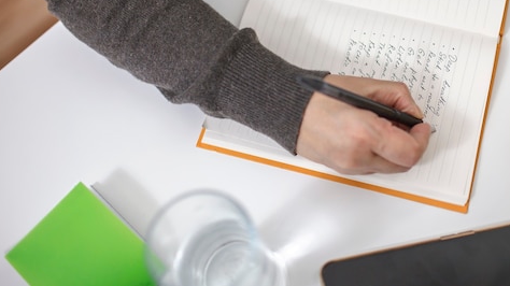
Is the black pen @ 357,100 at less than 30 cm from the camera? No
